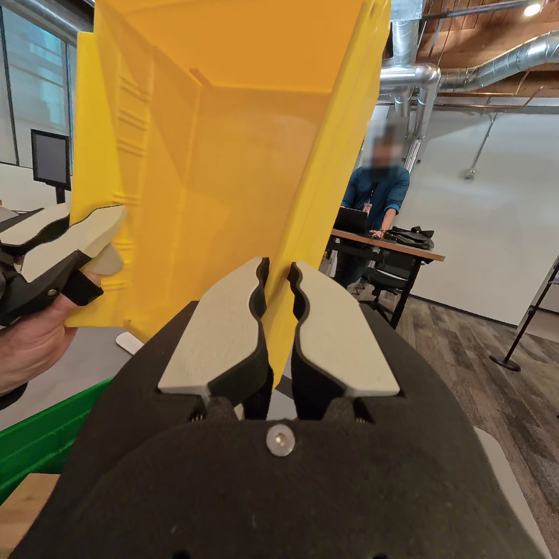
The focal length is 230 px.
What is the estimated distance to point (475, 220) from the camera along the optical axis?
11.695 ft

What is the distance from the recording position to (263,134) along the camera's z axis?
213mm

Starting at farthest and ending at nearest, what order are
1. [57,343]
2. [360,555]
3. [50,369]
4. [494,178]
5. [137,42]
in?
[494,178]
[50,369]
[57,343]
[137,42]
[360,555]

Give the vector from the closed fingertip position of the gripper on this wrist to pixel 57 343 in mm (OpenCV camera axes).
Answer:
(-210, 70, 77)

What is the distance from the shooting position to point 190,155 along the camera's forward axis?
24.9 cm

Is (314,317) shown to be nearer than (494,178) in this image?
Yes

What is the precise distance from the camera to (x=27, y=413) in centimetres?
31.8

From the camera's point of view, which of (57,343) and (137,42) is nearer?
(137,42)

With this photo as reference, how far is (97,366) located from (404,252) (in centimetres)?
149.8

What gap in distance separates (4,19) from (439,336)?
7.14 meters

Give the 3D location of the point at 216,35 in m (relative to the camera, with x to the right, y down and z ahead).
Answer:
(-0.048, -0.188, 0.180)

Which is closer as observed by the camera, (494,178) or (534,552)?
(534,552)

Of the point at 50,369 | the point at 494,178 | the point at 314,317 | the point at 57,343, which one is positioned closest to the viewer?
the point at 314,317

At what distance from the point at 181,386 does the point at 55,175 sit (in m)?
2.18

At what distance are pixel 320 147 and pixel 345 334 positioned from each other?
9.1 centimetres

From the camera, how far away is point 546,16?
95.78 inches

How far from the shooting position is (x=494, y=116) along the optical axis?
3.30 m

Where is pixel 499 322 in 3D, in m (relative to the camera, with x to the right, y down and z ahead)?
(3.549, 0.697, 3.779)

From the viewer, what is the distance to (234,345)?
0.07m

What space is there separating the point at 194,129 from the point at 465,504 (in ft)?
1.00

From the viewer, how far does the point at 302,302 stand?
9.6cm

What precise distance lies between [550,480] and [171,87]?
7.057 feet

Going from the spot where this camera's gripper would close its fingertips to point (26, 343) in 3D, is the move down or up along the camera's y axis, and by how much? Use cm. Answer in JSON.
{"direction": "down", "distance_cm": 6.3}

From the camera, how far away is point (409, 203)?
3.91 meters

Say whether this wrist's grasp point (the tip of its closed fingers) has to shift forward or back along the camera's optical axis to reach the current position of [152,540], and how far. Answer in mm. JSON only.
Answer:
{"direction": "back", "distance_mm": 106}

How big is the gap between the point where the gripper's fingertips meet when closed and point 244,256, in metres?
0.10

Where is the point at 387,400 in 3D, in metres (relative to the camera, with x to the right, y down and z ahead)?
(0.028, 0.032, 0.061)
